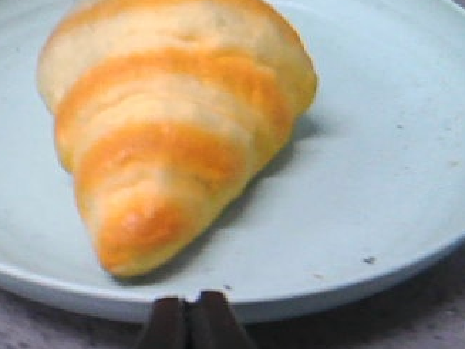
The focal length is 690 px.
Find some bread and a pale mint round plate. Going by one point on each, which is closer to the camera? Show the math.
Bread: pixel (178, 80), depth ≈ 18.4 cm
Pale mint round plate: pixel (414, 143), depth ≈ 22.2 cm
Compare the depths: 18.4 < 22.2
Closer to the camera: bread
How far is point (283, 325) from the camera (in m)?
0.170
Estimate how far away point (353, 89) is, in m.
0.248
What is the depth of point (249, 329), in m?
0.169
